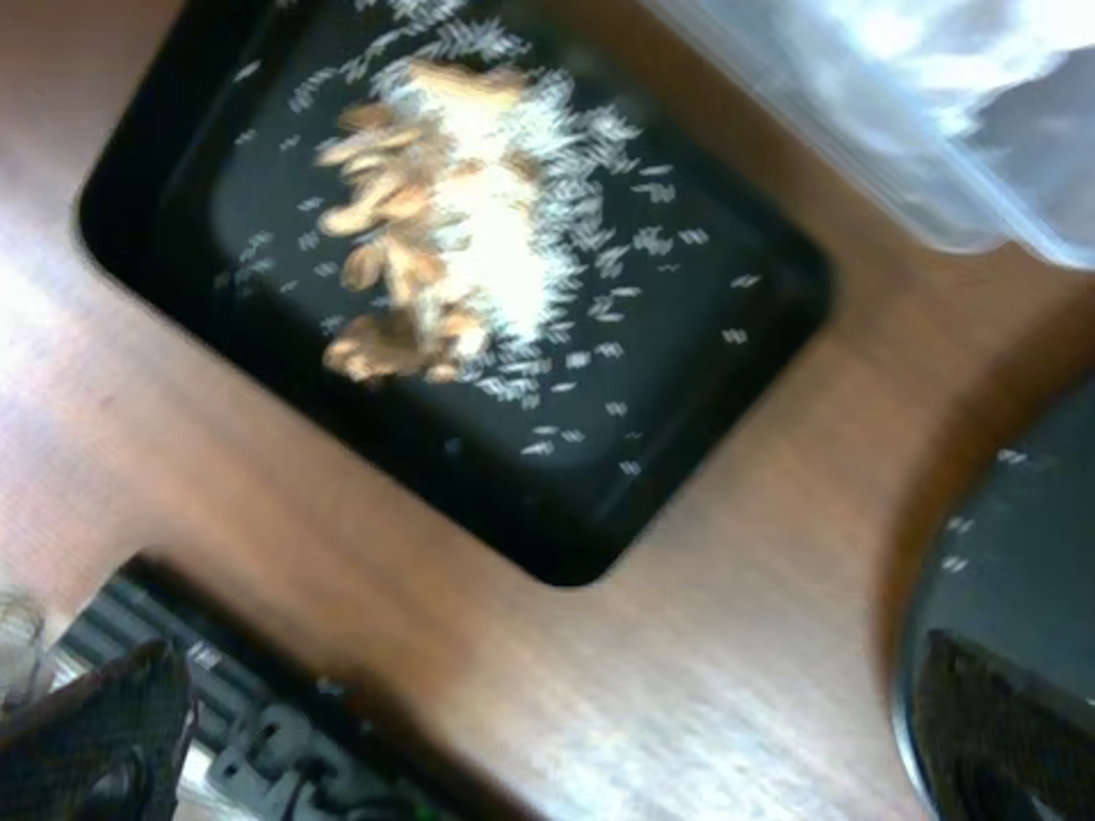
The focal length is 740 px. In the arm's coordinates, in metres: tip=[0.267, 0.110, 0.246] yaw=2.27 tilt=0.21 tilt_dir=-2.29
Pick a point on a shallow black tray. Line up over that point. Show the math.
Shallow black tray: pixel (553, 475)
Spot straight below the gripper: (575, 350)
Offset right in the picture ≈ -0.010 m
Offset up in the picture ≈ -0.061 m
Picture right, in the arm's axes = (cos(yaw), sin(yaw)) = (cos(2.27), sin(2.27)) = (-0.644, 0.765)
Picture up, in the arm's axes = (-sin(yaw), cos(yaw)) = (-0.765, -0.644)
Move = offset right × picture right + offset up × picture up = -0.010 × (-0.644, 0.765) + (-0.061) × (-0.765, -0.644) = (0.053, 0.032) m
Target = tip + move = (0.267, 0.110) + (0.053, 0.032) = (0.320, 0.142) m
Length of the move = √(0.053² + 0.032²) = 0.062 m
Lined up before moving (within 0.02 m)? 0.062 ≥ 0.02, so no
